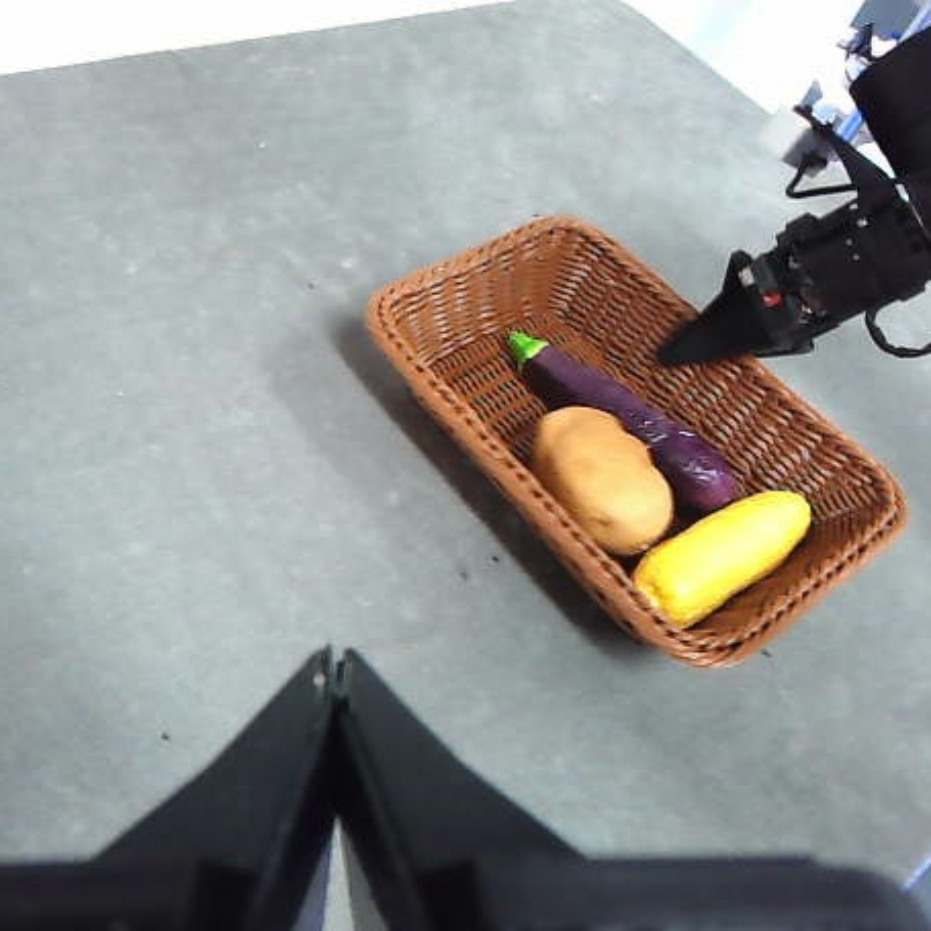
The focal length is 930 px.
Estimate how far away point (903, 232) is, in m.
0.471
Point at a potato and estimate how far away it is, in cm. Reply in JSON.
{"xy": [604, 481], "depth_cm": 50.7}
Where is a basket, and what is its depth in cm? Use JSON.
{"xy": [473, 316], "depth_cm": 61.1}
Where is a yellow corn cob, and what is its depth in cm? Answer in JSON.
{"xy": [723, 555], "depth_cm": 49.5}
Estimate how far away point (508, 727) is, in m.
0.479
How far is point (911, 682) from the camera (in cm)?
55.2
